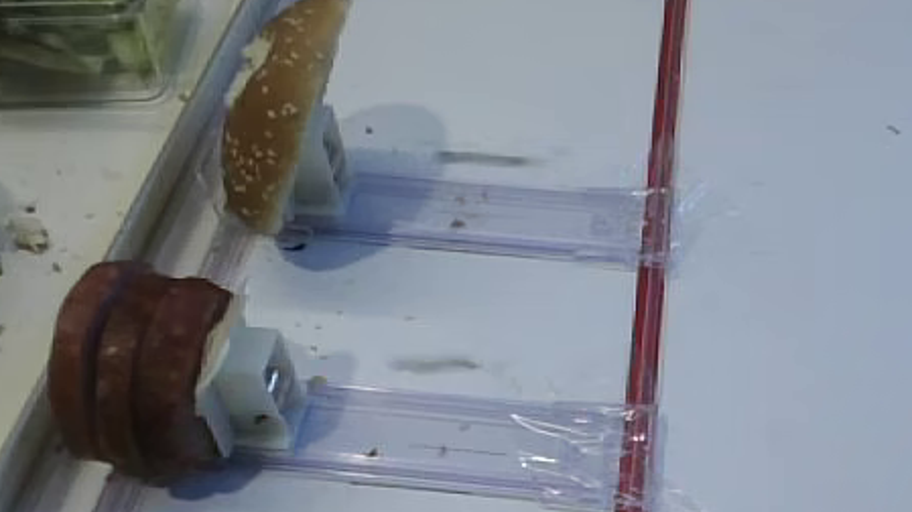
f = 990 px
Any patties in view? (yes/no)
Yes.
